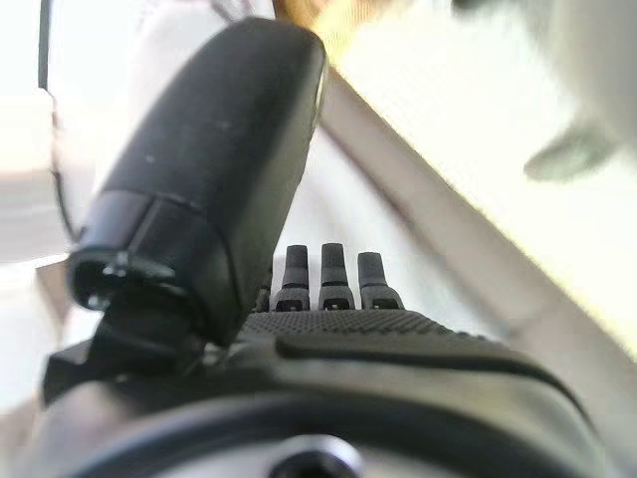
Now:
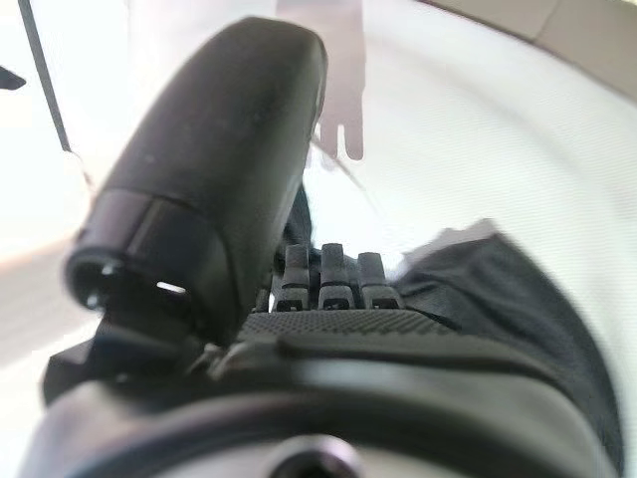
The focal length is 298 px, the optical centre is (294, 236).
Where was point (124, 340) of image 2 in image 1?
on the gripper
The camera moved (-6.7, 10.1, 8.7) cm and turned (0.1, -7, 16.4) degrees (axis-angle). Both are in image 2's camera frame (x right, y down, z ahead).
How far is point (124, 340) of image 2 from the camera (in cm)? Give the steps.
Match in image 1: it moves with the camera, so can't triangulate
Depth ~ 5.3 cm
